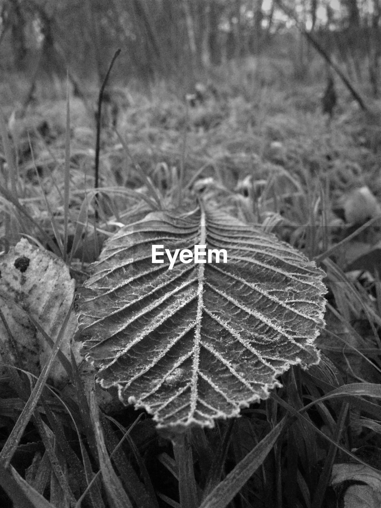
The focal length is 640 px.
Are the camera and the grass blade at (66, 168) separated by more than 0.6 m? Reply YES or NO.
NO
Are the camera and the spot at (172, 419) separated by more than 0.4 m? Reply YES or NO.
NO
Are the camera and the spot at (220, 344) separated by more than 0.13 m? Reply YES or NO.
YES
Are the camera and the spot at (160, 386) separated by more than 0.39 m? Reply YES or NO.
NO
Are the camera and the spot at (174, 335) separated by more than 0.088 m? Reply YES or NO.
YES
